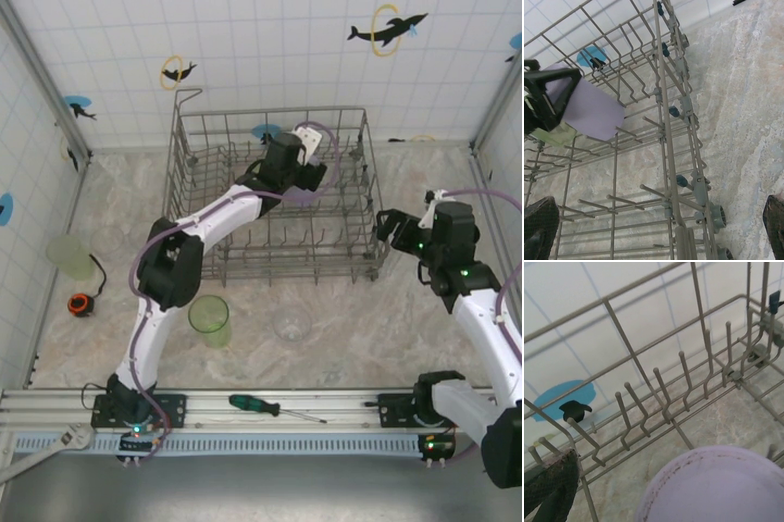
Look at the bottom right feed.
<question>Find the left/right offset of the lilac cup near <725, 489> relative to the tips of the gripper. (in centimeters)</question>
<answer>1.2 cm right</answer>
